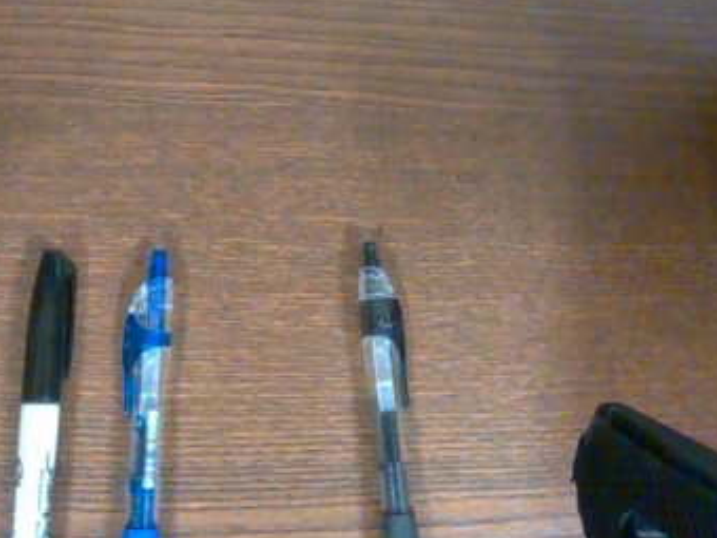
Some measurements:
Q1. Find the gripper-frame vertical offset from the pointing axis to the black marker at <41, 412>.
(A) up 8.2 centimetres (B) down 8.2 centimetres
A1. (B) down 8.2 centimetres

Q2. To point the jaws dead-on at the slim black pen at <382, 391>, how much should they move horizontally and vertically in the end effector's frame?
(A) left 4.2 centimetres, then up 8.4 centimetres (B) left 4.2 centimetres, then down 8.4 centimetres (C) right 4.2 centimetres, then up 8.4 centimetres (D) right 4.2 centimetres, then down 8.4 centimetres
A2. (D) right 4.2 centimetres, then down 8.4 centimetres

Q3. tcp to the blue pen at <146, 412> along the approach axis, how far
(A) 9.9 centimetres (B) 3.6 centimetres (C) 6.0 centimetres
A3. (A) 9.9 centimetres

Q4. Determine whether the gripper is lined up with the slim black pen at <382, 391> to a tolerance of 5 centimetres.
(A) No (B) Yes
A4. (A) No

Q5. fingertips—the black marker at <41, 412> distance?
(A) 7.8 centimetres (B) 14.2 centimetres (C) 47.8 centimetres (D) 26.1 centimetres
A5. (B) 14.2 centimetres

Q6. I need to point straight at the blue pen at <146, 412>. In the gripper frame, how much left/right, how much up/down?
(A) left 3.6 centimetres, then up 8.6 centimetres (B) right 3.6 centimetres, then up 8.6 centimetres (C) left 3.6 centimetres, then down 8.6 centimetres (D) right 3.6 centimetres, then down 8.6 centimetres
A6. (C) left 3.6 centimetres, then down 8.6 centimetres

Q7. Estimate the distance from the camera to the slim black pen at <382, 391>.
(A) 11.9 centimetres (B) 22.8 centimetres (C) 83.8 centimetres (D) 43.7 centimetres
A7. (B) 22.8 centimetres

